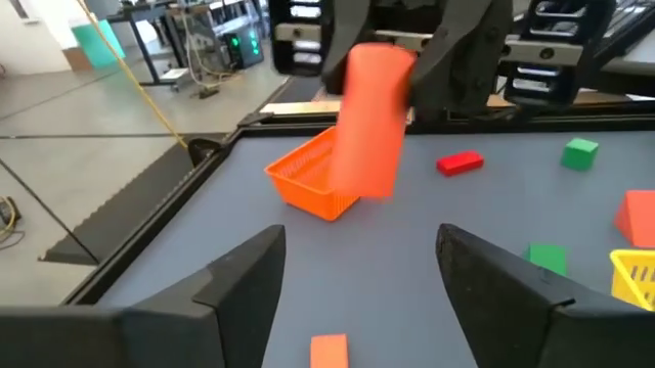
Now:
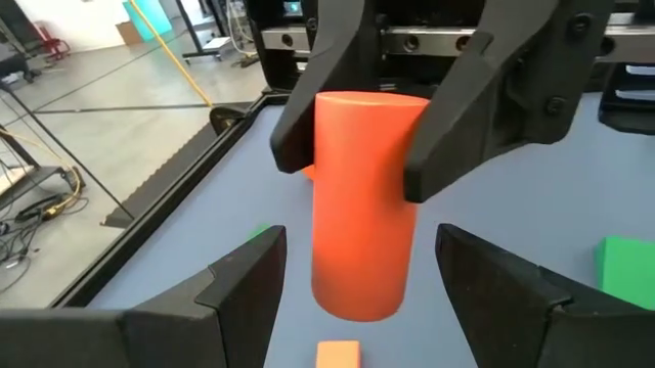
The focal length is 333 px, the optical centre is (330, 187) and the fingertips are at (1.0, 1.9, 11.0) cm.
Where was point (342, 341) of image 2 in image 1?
[332, 335]
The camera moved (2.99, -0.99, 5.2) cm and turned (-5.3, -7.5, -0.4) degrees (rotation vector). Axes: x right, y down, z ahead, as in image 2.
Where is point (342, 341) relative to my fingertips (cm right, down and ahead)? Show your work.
Match in image 1: (332, 335)
Lens distortion: small
With the camera's turn undone = (332, 335) rotated by (5.3, 7.5, 0.4) degrees = (374, 301)
Parallax in y = 301 - 341 = -40 px
Pixels from centre = 301 - 187 = 114 px
Depth = (focal length * move down - pixels from centre * move ahead) / parallax = (333 * (-0.99) - 114 * 5.2) / (-40) = (-329.67 - 592.8) / (-40) = -922.47 / (-40) = 23.1 cm
Right of the camera = (x - centre x) * depth / focal length = (342 - 330) * 23.1 / 333 = 0.8 cm
Down from the camera = (y - centre y) * depth / focal length = (341 - 187) * 23.1 / 333 = 10.7 cm
From the fingertips = (right, down, depth) - fingertips = (0.8, 10.7, 23.1) - (1.0, 1.9, 11.0) = (-0.2, 8.8, 12.1) cm
Would closing now pinch that exact spot? no
